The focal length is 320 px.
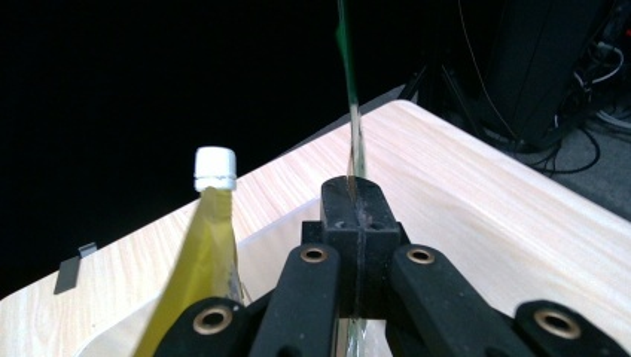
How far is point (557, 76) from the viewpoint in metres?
1.050

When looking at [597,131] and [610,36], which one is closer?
[610,36]

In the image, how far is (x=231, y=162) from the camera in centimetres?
16.8

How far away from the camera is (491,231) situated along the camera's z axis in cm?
33.0

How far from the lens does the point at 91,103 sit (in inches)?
27.06

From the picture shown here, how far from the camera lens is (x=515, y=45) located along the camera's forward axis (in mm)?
1094

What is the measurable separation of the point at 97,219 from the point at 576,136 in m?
1.757

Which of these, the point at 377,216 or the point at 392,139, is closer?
the point at 377,216

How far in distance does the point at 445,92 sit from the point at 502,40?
0.920 ft

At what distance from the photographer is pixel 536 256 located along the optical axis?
0.996 ft

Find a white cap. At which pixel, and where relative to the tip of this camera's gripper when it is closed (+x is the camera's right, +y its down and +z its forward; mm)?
(216, 170), offset (-58, -13, 48)

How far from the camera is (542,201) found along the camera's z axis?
345mm

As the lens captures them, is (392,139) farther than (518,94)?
No

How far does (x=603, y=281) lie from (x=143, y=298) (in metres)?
0.436

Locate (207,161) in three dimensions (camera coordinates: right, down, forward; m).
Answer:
(-0.053, -0.009, 0.161)

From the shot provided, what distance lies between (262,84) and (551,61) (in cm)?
92.9

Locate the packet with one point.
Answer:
[354, 127]

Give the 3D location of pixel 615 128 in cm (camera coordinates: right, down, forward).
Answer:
(124.6, -21.2, 133.0)

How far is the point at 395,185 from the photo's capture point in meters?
0.395
